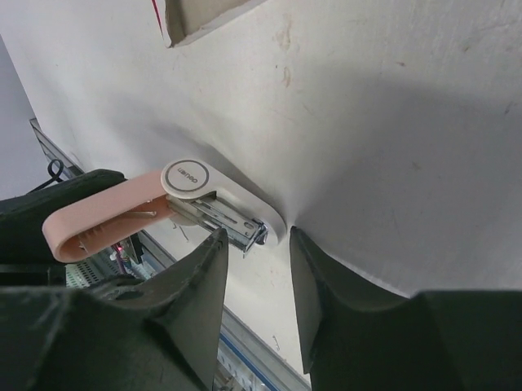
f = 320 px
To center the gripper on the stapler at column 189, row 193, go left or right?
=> Left
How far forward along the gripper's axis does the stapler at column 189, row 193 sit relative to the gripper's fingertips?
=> ~15mm
